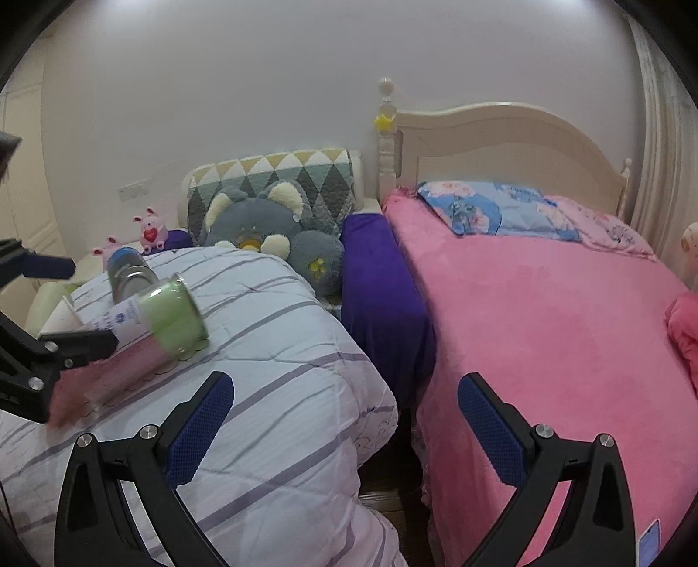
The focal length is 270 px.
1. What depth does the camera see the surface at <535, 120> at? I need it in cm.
It's about 79.2 centimeters away.
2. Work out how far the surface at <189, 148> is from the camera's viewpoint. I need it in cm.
Approximately 92.6 centimeters.
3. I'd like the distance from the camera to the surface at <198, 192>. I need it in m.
I'd estimate 0.884 meters.
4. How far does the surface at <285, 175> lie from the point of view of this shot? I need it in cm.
It's roughly 88.5 centimeters from the lens.
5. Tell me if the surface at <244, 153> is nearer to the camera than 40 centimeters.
nope
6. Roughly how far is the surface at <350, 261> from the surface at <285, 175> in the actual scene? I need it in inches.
Looks like 18.8 inches.
